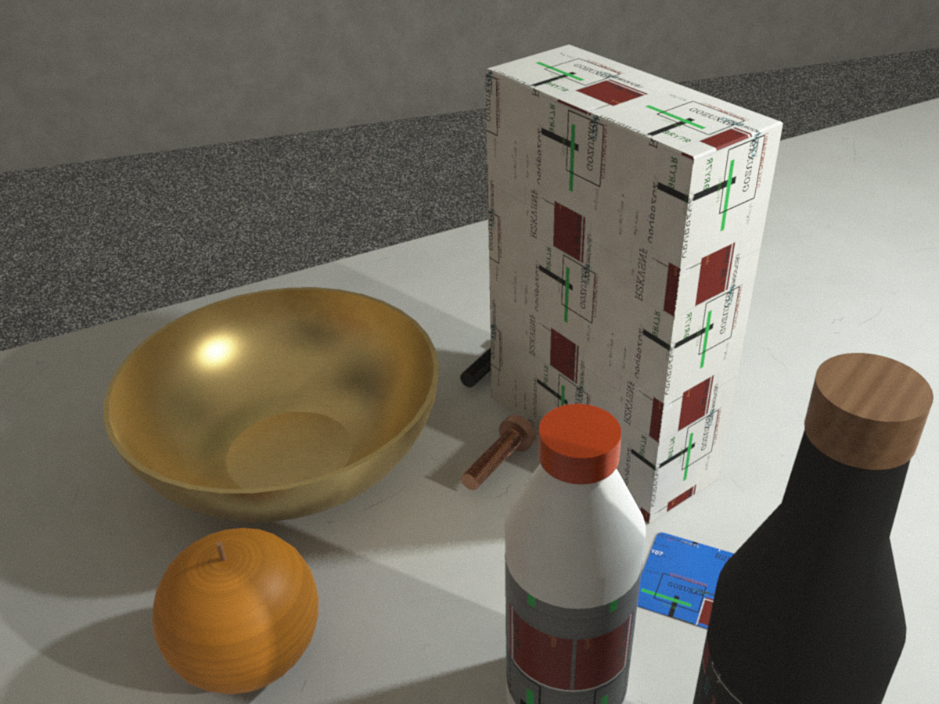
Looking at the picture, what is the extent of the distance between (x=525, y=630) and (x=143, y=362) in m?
0.310

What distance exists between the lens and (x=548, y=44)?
2711 mm

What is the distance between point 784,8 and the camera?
2.845m

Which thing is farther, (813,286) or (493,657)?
(813,286)

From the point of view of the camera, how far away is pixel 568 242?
1.582 ft

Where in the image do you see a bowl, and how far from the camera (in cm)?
(273, 402), 60.9 cm

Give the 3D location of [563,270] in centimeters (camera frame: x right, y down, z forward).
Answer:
(5.0, -4.4, 49.5)

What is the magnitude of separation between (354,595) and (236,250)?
5.730ft

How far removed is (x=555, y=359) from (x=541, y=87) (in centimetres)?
15.6

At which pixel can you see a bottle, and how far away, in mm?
(572, 566), 345 mm

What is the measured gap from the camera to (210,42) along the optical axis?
2460 millimetres

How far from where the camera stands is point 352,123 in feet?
8.826

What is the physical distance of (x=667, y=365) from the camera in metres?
0.455

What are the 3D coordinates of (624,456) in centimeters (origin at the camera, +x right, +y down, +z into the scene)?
(8.6, 5.8, 51.5)

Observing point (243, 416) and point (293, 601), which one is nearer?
point (293, 601)

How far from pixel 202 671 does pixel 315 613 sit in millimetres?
56

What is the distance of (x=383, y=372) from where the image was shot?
0.600 m

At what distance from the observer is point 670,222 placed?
415 millimetres

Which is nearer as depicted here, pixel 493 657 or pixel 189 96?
pixel 493 657
